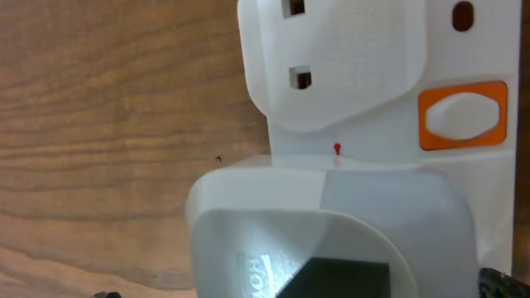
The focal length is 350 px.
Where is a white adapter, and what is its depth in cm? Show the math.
Pixel: (382, 65)
Edges: (219, 170), (513, 180)
Apparent size = √((513 − 219)² + (180 − 170)²) = 294 px
Actual size ≈ 7.4 cm
Depth = focal length × actual size / apparent size = 350 × 7.4 / 294 = 8.8 cm
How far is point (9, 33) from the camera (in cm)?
17.5
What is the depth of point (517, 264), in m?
0.11
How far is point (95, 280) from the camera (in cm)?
19.8
